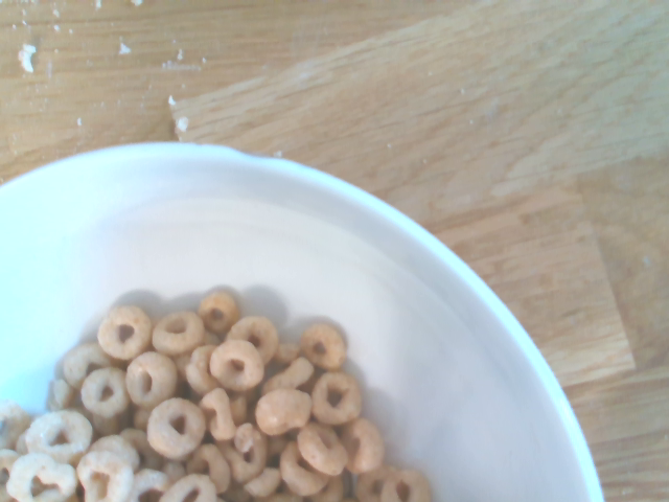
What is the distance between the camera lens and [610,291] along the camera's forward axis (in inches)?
6.15

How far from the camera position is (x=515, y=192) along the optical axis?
161 millimetres

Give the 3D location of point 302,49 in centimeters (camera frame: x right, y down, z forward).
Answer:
(-0.9, -5.3, 17.1)

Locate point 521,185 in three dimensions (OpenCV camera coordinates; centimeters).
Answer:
(4.7, -1.5, 16.1)

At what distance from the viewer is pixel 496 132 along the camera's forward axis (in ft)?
0.53

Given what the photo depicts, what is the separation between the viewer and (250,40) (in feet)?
0.57

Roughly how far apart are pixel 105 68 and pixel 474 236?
112 mm

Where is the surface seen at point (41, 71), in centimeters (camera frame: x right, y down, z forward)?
(-8.4, -5.0, 18.3)

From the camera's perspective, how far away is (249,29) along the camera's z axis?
17.4 centimetres

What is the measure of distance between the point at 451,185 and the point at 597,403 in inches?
2.52

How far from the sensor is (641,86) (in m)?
0.16

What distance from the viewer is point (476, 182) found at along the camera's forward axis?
16.2 centimetres

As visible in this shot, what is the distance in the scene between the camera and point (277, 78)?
172 millimetres

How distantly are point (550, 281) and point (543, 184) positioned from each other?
2.4cm

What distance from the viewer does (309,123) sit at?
170 mm

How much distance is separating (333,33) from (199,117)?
4.3cm

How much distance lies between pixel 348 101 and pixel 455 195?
38 millimetres
